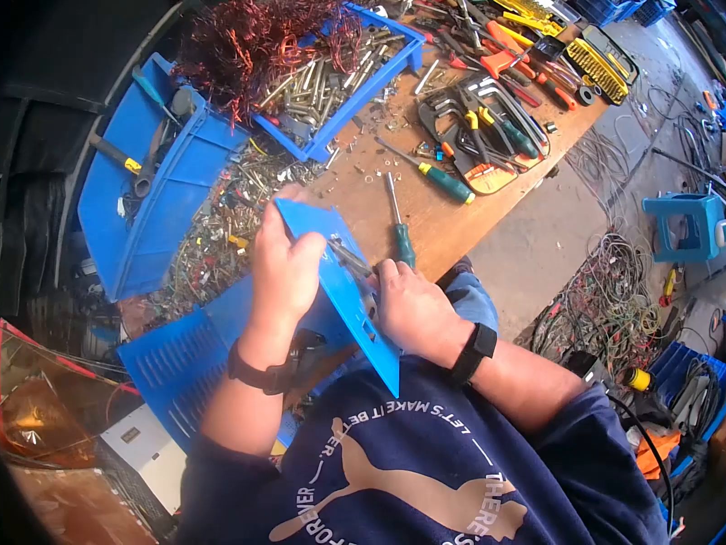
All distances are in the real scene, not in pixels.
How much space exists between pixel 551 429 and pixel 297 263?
26.8 cm

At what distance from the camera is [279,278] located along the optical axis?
0.21 meters

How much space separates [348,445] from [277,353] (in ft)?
0.38

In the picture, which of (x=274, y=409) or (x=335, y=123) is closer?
(x=274, y=409)

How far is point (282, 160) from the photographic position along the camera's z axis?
1.601ft

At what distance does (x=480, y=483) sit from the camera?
5.98 inches

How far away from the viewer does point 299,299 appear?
22.7 centimetres

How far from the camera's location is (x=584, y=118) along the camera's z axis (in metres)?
0.38

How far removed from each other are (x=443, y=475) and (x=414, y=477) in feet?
0.08

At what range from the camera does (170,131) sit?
0.52 metres

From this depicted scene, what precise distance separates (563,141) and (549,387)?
474 millimetres

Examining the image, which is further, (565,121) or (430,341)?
(565,121)

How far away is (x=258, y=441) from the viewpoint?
25.1cm

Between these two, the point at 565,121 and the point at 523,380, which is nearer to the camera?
the point at 523,380

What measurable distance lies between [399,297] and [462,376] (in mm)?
104

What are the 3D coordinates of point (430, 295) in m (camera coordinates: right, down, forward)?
(0.072, 0.025, 0.293)

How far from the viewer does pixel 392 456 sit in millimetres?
208

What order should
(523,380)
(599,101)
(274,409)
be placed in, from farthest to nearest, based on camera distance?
1. (599,101)
2. (274,409)
3. (523,380)

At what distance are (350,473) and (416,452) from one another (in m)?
0.06

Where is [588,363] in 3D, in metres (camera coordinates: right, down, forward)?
(1.094, 0.456, 0.979)

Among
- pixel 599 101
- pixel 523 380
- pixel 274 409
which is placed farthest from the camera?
pixel 599 101

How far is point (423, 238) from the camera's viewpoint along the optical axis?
484mm

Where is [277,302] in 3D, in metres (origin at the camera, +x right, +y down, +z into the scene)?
(-0.069, 0.024, 0.218)
